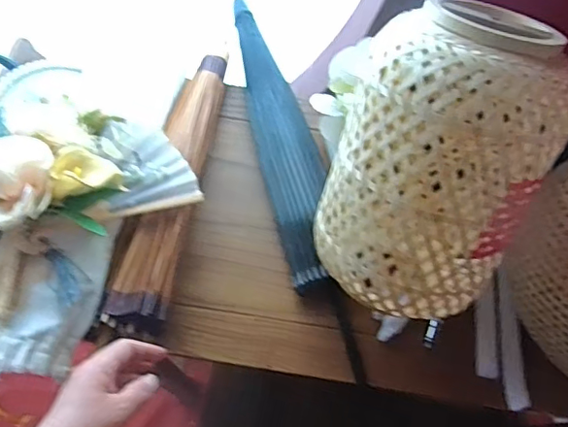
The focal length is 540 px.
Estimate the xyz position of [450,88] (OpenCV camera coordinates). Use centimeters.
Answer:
(12.9, -9.7, 42.2)

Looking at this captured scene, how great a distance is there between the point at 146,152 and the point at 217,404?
1.866 ft

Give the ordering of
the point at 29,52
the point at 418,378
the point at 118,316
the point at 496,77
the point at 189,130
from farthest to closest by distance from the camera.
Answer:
the point at 29,52 → the point at 189,130 → the point at 418,378 → the point at 118,316 → the point at 496,77

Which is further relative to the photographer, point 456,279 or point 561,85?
point 456,279

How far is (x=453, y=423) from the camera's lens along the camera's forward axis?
769mm

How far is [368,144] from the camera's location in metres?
0.489

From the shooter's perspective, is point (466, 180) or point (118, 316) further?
point (118, 316)

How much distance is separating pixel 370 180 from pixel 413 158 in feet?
0.162

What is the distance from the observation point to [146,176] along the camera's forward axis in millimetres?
640

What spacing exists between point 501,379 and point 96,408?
45.2cm

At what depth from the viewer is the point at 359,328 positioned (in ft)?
2.180

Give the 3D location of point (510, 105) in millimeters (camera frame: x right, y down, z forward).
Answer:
(175, -84, 422)

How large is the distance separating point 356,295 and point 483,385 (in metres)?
0.210

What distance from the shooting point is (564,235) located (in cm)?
53.6

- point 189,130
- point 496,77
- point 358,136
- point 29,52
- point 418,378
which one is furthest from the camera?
point 29,52

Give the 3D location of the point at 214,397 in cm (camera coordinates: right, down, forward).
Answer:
(-13.4, 35.1, 104.7)

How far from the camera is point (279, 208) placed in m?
0.700

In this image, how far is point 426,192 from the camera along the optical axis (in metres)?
0.464

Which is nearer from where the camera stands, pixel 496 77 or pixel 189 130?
pixel 496 77

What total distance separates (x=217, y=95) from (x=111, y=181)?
23.3 centimetres

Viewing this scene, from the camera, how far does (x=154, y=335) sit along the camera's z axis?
0.623 meters

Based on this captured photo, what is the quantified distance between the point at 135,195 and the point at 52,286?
13.4 cm

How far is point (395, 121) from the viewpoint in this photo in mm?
460
